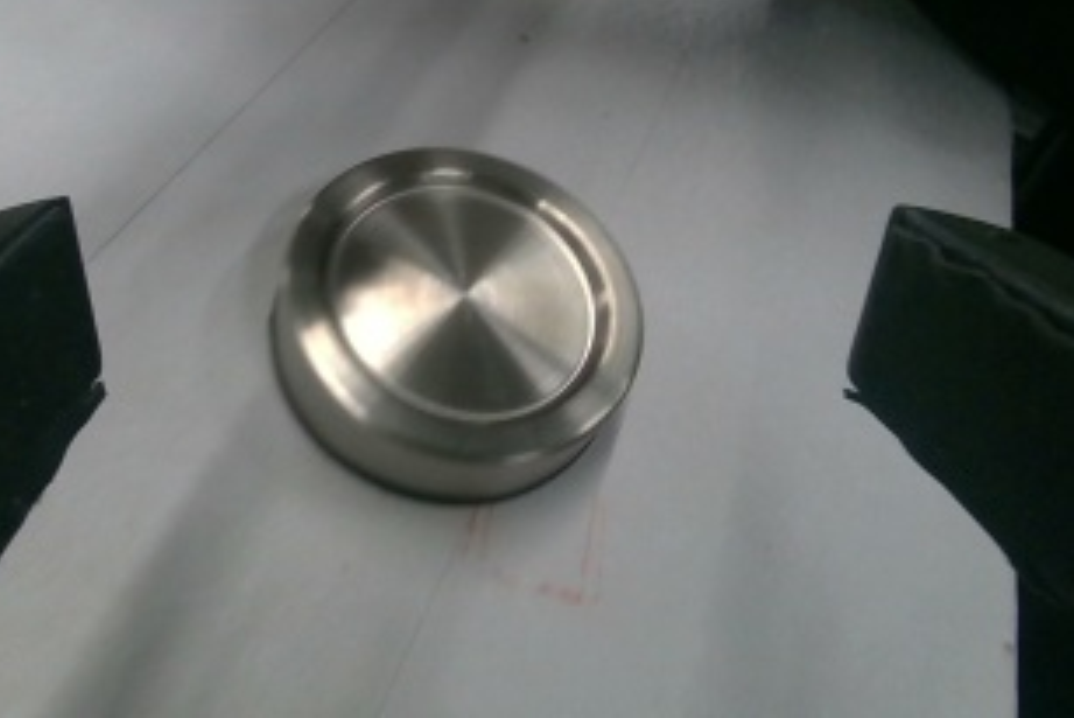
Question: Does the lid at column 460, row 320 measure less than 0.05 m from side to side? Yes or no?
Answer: No.

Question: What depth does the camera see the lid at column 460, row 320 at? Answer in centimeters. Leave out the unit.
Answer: 14.6

